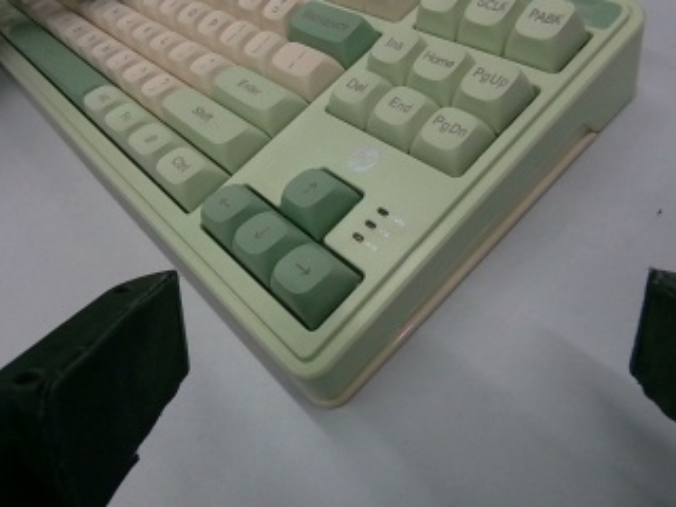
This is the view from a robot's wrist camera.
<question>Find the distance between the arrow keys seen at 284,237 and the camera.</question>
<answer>12.2 cm</answer>
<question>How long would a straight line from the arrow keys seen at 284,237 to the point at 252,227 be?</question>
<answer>1.0 cm</answer>
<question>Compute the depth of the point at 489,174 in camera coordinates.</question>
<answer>12.2 cm</answer>
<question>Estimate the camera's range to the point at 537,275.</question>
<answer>12.8 cm</answer>
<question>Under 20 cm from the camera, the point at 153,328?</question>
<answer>Yes</answer>
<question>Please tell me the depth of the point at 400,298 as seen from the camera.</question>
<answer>11.6 cm</answer>
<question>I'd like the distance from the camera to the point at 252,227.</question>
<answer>12.6 cm</answer>
